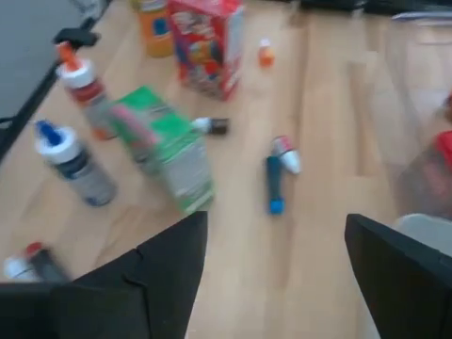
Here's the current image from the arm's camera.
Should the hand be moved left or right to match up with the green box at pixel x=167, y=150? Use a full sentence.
For alignment with the green box at pixel x=167, y=150, the direction of travel is left.
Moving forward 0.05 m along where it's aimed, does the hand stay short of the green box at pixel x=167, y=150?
yes
